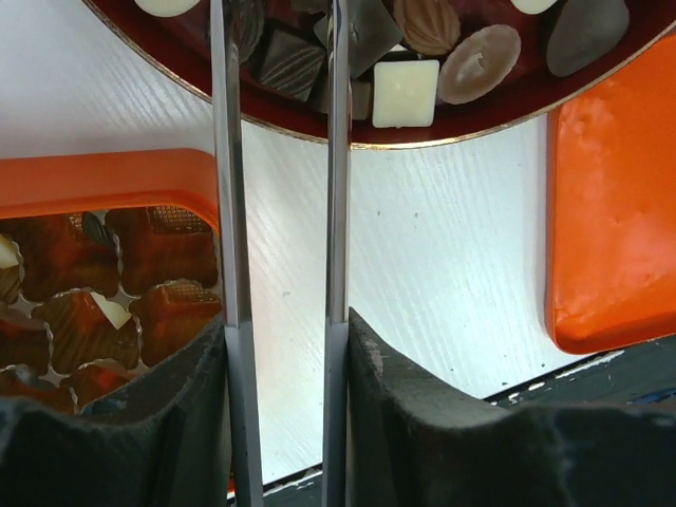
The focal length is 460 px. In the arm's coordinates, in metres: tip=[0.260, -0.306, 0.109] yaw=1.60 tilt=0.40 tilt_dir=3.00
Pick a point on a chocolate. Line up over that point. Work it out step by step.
Chocolate: at (428, 21)
Where the gripper would land: (275, 203)
Offset right in the image ≈ 0.061 m
Offset up in the image ≈ 0.084 m
Image right, in the arm's axes = (cos(yaw), sin(yaw)) = (cos(1.60), sin(1.60)) = (-0.029, 1.000)
Image up, in the arm's axes = (-sin(yaw), cos(yaw)) = (-1.000, -0.029)
Move = offset right · image right + offset up · image up = 0.061 · (-0.029, 1.000) + 0.084 · (-1.000, -0.029) = (-0.086, 0.059) m
New position = tip + move = (0.260, -0.306) + (-0.086, 0.059) = (0.174, -0.247) m
Distance to move = √((-0.086)² + 0.059²) = 0.104 m
Already lined up (within 0.02 m)? 0.104 ≥ 0.02, so no
